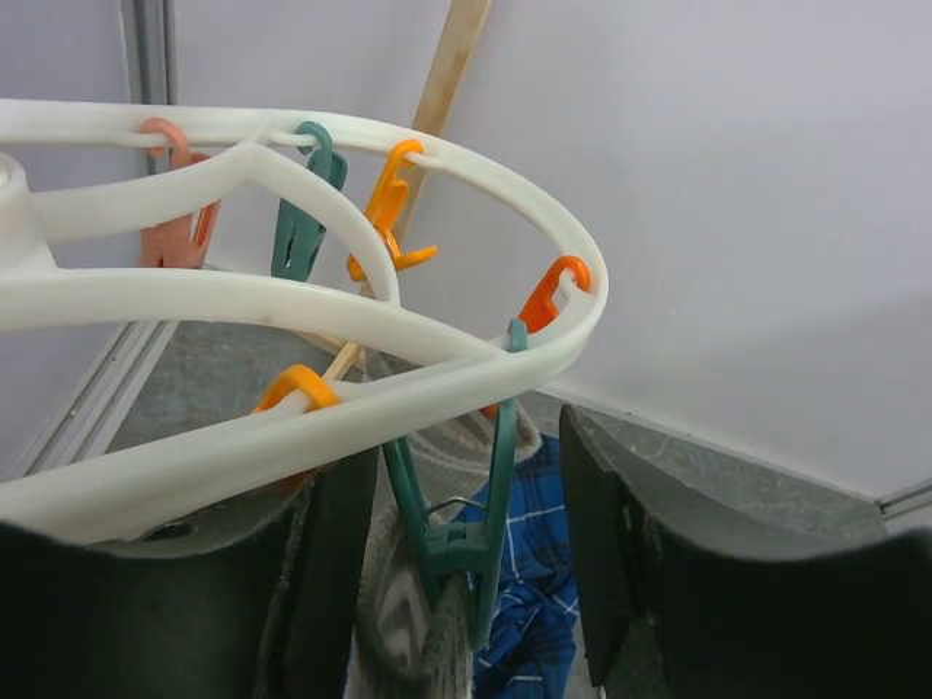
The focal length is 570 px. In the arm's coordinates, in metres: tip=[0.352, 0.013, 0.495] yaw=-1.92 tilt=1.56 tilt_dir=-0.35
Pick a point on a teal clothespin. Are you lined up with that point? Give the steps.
Teal clothespin: pixel (452, 546)
Spot straight below the gripper: (468, 423)
Gap right in the image ~ -0.002 m
Gap up in the image ~ -0.030 m
Image right, in the arm's axes = (cos(yaw), sin(yaw)) = (cos(-1.92), sin(-1.92)) = (-0.342, -0.940)
Image up, in the arm's axes = (-sin(yaw), cos(yaw)) = (0.940, -0.342)
Move = gap right * image right + gap up * image up = -0.002 * (-0.342, -0.940) + (-0.030) * (0.940, -0.342) = (-0.028, 0.012) m
Target = tip + move = (0.352, 0.013) + (-0.028, 0.012) = (0.324, 0.025) m
Distance to move = sqrt((-0.028)**2 + 0.012**2) = 0.030 m
Lined up (within 0.02 m)? 0.030 >= 0.02, so no
